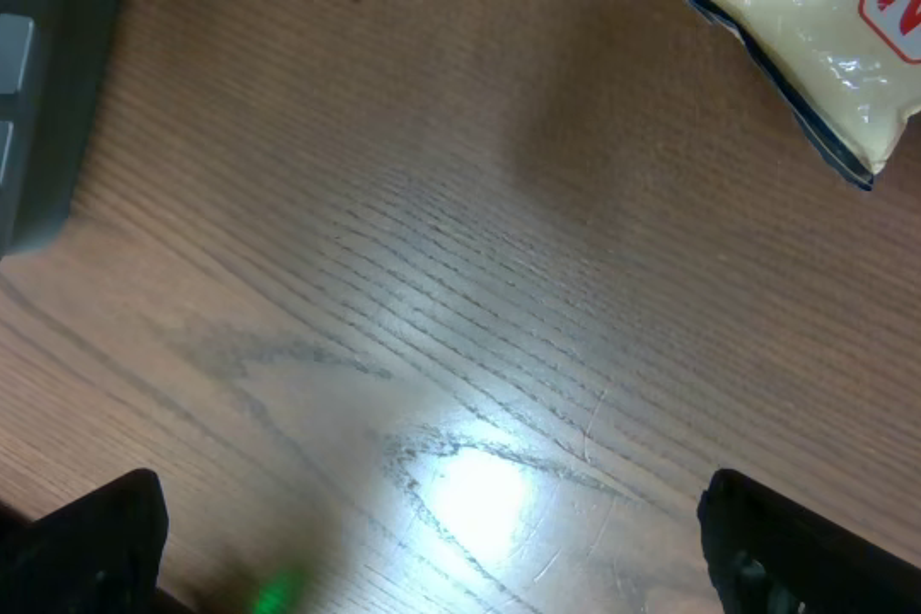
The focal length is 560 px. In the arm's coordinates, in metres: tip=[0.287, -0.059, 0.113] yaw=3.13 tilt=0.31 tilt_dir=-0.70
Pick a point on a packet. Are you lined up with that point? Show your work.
Packet: at (860, 58)
Going straight down, the gripper lands at: (503, 313)
Offset right in the picture ≈ 0.087 m
Offset up in the picture ≈ 0.082 m
Picture right, in the arm's axes = (cos(yaw), sin(yaw)) = (cos(3.13), sin(3.13)) = (-1.000, 0.012)
Picture up, in the arm's axes = (-sin(yaw), cos(yaw)) = (-0.012, -1.000)
Move = offset right × picture right + offset up × picture up = 0.087 × (-1.000, 0.012) + 0.082 × (-0.012, -1.000) = (-0.088, -0.081) m
New position = tip + move = (0.287, -0.059) + (-0.088, -0.081) = (0.199, -0.140) m
Length of the move = √((-0.088)² + (-0.081)²) = 0.120 m
Lined up (within 0.02 m)? 0.120 ≥ 0.02, so no
